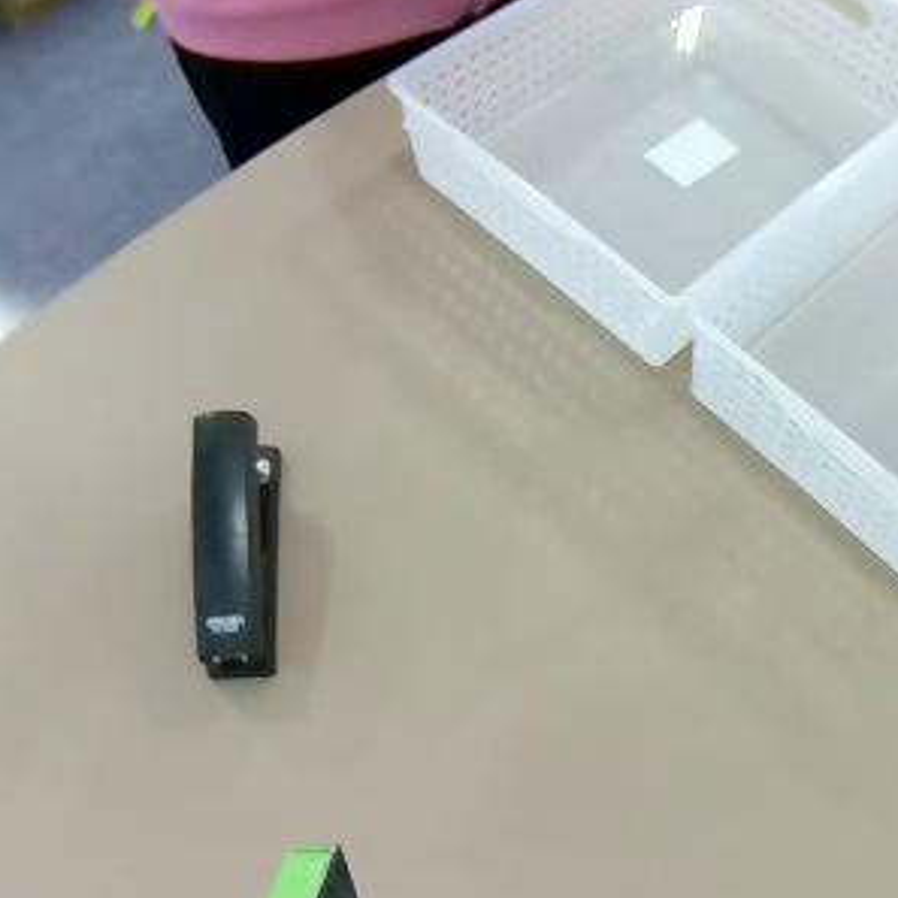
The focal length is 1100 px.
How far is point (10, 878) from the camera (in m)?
0.447
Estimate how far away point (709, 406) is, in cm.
56.4
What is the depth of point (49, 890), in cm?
44.7
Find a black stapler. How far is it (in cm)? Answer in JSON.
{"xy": [240, 473], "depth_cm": 47.9}
